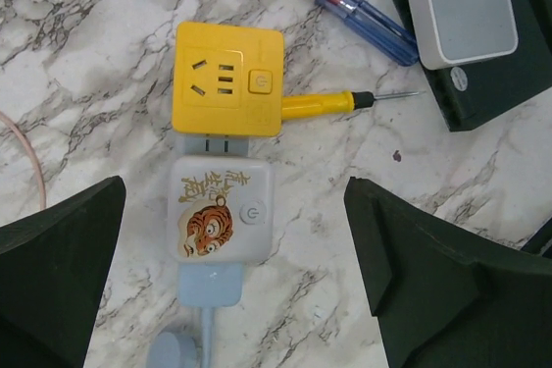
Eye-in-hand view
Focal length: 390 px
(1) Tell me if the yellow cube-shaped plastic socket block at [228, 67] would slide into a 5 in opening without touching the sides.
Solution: Yes
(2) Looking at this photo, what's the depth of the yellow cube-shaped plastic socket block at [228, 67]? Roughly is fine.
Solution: 21 cm
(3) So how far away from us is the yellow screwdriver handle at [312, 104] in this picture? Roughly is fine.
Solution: 29 cm
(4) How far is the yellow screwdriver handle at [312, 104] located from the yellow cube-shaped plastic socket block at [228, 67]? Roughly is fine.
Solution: 10 cm
